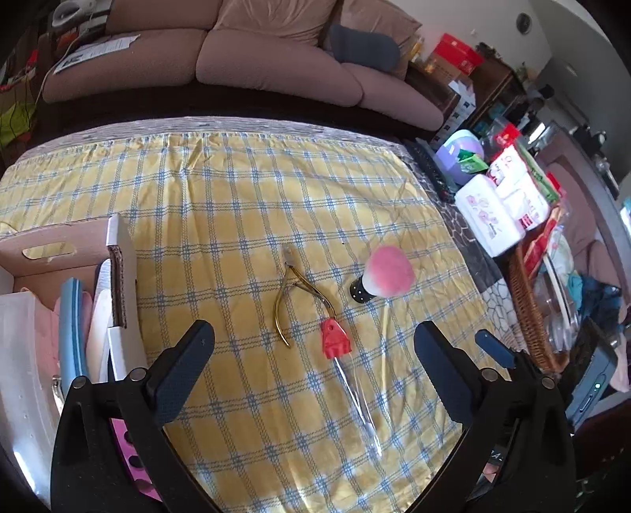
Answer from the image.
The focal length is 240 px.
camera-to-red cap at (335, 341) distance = 21.0 centimetres
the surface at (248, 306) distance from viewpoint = 20.0 centimetres
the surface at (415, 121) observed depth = 101.9 centimetres
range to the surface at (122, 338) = 9.7 centimetres
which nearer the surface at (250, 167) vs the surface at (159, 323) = the surface at (159, 323)
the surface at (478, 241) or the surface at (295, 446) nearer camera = the surface at (295, 446)
